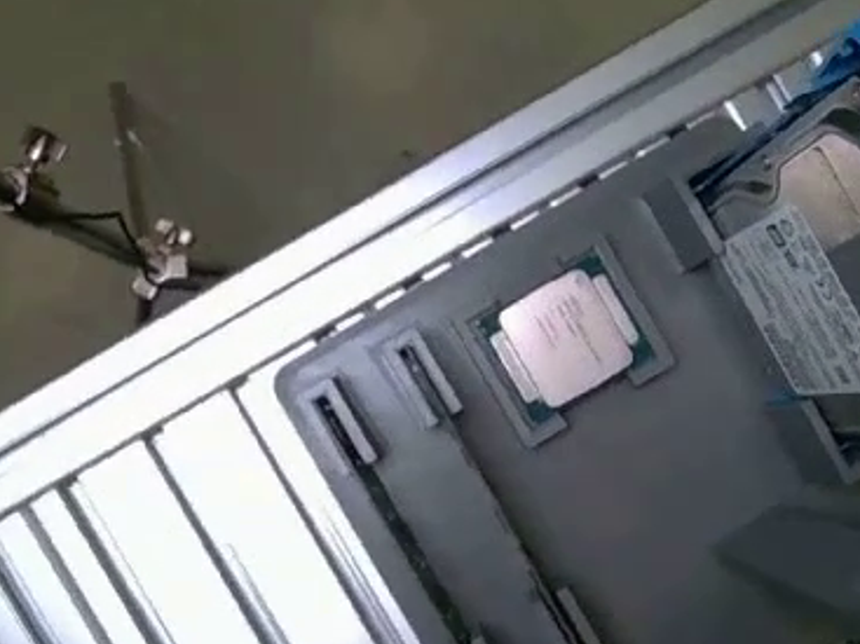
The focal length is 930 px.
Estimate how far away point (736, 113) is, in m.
0.36
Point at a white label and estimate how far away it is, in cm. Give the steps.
Pixel: (804, 312)
Opposite edges: (754, 225), (849, 392)
Size in pixels = sqrt((849 - 754)**2 + (392 - 225)**2) = 192 px
True size ~ 6.1 cm
Distance from the camera = focal length * true size / size in pixels = 930 * 6.1 / 192 = 29.5 cm
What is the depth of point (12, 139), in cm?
120.2
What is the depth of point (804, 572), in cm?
27.2
